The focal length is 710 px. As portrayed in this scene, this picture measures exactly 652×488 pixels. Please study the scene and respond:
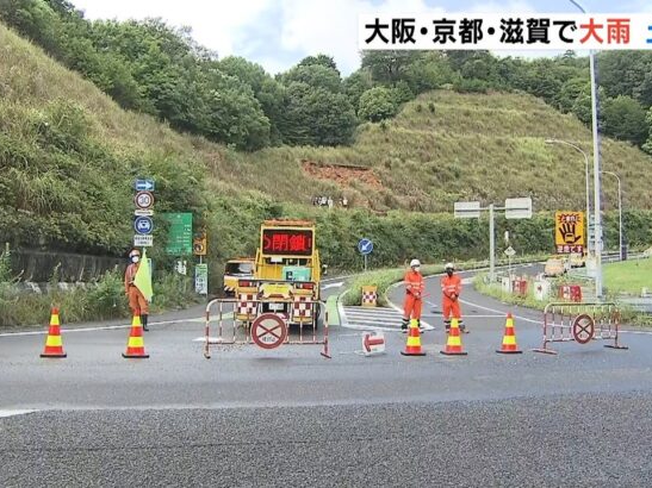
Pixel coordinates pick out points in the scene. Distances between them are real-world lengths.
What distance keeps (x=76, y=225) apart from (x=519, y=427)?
17.2m

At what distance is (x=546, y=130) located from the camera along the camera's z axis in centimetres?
584

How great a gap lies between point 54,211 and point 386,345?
38.4 feet

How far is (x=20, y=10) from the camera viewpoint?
4662cm

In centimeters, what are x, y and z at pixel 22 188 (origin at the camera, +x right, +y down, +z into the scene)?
(-808, -148, 1950)

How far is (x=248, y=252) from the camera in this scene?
124ft

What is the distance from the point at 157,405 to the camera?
23.1ft

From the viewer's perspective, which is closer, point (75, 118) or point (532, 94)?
point (532, 94)

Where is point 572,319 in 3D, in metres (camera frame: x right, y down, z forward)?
(4.36, 1.34, 12.35)

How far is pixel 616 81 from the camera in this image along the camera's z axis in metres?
3.57

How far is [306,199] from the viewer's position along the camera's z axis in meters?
61.4

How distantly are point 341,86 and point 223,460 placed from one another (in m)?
4.41

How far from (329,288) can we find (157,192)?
11961mm

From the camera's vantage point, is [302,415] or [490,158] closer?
[302,415]

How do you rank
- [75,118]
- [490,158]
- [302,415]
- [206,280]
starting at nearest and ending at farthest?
[302,415] → [75,118] → [206,280] → [490,158]

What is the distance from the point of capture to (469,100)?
28.2 feet

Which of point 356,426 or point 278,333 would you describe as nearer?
point 356,426

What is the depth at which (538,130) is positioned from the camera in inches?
252

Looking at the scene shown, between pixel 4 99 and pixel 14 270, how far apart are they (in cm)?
904

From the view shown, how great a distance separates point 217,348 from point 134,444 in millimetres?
6280

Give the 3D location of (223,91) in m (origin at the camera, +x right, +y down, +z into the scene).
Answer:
(-9.13, -13.70, 64.31)

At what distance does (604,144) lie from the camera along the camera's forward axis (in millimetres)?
4072

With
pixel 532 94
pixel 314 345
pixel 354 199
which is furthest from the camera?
pixel 354 199
